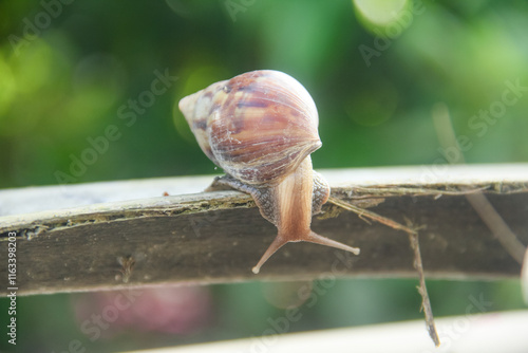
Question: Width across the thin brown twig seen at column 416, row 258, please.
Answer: ~0.2cm

